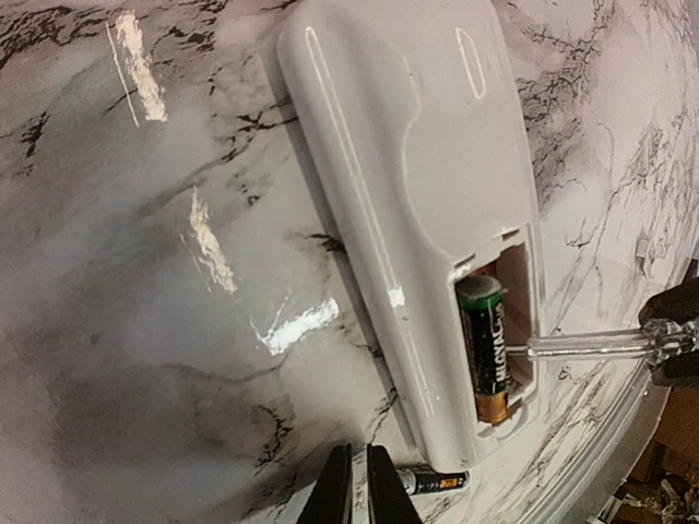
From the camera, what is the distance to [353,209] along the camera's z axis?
0.066 m

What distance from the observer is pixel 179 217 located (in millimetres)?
62

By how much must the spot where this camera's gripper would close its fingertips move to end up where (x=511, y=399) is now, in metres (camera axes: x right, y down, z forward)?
(0.043, -0.016, 0.001)

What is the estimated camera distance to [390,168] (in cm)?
6.1

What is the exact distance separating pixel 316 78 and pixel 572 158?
4.61 inches

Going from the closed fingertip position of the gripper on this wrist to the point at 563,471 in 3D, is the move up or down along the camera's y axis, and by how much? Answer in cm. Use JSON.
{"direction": "down", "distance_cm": 10.2}

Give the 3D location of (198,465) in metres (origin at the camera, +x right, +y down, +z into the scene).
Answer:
(-0.037, 0.046, 0.074)

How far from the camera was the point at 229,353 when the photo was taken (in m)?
0.072

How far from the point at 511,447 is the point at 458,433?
8.8cm

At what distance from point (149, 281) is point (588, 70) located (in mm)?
176

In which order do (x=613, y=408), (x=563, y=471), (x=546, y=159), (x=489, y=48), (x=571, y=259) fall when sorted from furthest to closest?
(x=613, y=408), (x=563, y=471), (x=571, y=259), (x=546, y=159), (x=489, y=48)

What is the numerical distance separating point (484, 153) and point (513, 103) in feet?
0.056

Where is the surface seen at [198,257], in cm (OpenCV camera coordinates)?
(-3.0, -0.2, 6.5)

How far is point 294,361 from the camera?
8.1 centimetres

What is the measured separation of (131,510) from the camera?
0.216ft

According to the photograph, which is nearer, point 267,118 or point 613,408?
point 267,118

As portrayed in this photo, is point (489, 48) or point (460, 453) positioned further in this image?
point (460, 453)

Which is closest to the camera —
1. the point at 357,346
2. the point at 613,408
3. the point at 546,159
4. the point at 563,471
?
the point at 357,346

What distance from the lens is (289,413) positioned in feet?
0.274

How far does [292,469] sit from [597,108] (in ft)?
0.605

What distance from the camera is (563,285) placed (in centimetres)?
14.0

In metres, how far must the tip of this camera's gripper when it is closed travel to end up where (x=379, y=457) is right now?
0.014

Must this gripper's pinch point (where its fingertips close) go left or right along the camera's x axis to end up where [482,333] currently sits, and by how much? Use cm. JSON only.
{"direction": "right", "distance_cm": 2.6}

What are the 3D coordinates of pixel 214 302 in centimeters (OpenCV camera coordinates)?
(-2.8, 0.7, 6.9)

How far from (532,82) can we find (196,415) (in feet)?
0.451

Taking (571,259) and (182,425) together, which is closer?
(182,425)

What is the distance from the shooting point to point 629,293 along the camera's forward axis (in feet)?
0.662
